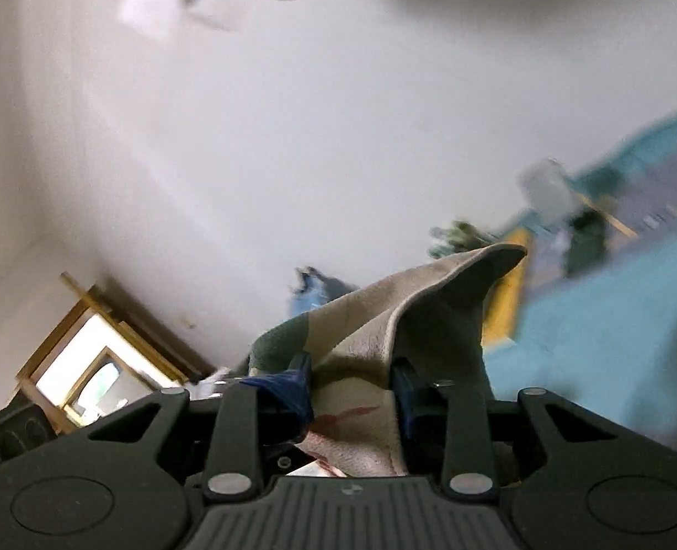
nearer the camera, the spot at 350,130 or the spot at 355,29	The spot at 355,29.
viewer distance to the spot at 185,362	93 inches.
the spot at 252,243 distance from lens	44 inches.
